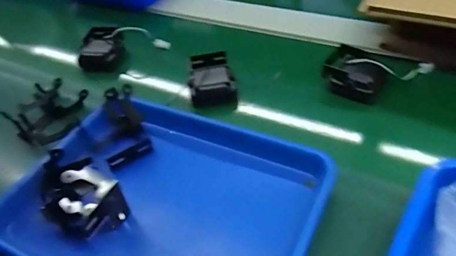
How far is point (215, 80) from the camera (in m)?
0.542
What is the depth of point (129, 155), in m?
0.454
